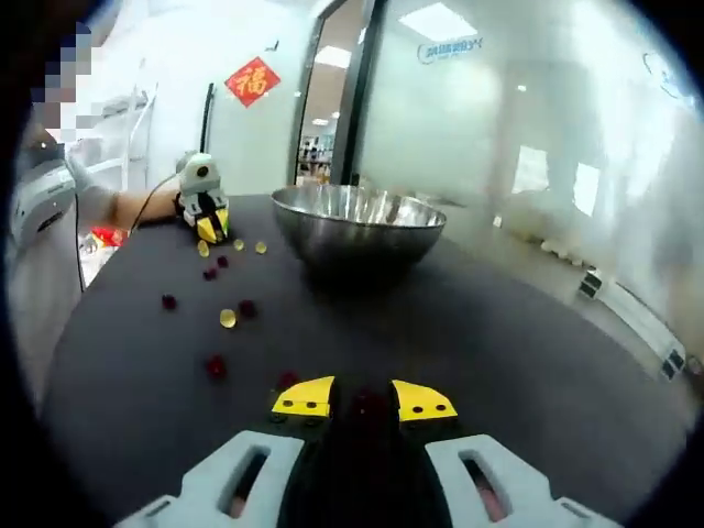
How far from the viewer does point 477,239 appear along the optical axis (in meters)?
0.49

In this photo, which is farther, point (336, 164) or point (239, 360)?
point (336, 164)

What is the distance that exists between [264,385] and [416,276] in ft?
0.77

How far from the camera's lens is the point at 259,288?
0.22 m

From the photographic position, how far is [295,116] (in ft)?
4.73

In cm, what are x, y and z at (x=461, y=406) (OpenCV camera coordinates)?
(6.8, 9.5, 13.1)

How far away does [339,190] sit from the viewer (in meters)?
0.31

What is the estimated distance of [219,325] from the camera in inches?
6.51

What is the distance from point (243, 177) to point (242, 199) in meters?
1.22

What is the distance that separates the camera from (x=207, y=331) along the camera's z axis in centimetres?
15.4

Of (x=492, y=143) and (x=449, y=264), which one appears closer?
(x=449, y=264)

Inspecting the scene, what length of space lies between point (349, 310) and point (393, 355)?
0.212ft

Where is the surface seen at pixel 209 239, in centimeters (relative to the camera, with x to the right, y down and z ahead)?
(-23.2, -4.7, 29.3)

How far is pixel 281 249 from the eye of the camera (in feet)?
1.05

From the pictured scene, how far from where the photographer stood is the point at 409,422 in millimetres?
69

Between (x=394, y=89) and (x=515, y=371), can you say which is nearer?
(x=515, y=371)

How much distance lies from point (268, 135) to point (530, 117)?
5.623ft

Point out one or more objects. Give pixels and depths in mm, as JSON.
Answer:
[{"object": "bowl", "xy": [356, 227], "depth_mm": 175}]
